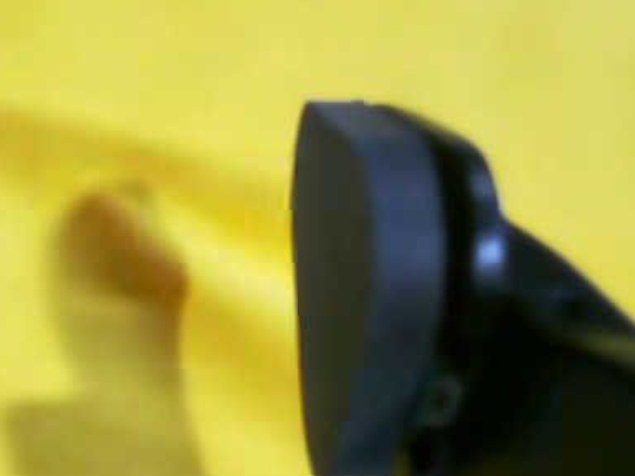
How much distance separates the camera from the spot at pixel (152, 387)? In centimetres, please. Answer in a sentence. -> From the viewpoint of this photo, the spot at pixel (152, 387) is 18 centimetres away.
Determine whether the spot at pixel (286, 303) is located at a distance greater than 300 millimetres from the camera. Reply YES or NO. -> NO
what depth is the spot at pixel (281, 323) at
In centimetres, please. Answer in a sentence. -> From where the picture was taken, the spot at pixel (281, 323) is about 20 centimetres away.
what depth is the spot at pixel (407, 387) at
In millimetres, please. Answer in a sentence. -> The spot at pixel (407, 387) sits 93 millimetres from the camera.
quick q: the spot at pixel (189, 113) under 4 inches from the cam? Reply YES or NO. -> NO
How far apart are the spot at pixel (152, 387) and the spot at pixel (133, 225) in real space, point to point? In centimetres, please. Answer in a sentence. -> The segment joining the spot at pixel (152, 387) and the spot at pixel (133, 225) has a length of 4 centimetres.
